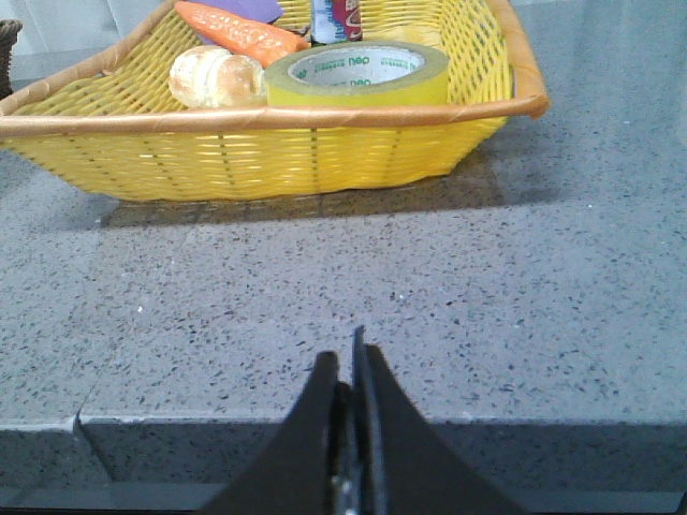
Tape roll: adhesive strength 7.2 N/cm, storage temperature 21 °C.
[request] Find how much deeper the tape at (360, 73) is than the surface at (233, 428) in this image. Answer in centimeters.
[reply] about 18 cm
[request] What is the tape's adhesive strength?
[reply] 7.2 N/cm
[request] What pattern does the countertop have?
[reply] It is grey with small dark and light speckles.
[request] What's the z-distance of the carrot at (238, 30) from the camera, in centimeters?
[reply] about 44 cm
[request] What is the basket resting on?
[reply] It is resting on a speckled grey stone-like countertop.
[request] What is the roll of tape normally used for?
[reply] Sticking or sealing things
